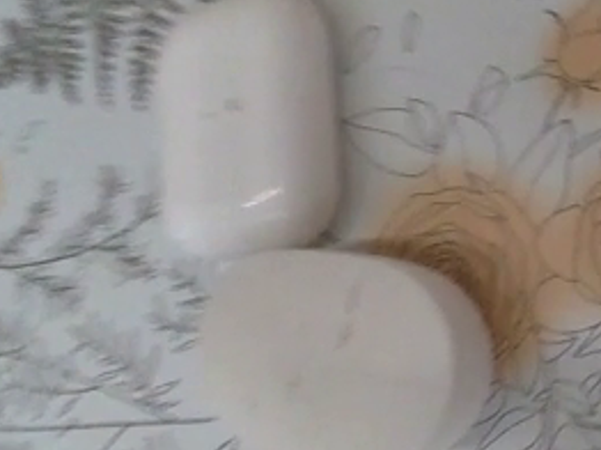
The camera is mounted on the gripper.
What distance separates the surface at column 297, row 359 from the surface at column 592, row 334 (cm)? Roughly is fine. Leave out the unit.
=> 6
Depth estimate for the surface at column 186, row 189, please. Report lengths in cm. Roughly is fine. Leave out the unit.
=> 20
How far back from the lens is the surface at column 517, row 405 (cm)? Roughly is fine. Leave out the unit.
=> 17
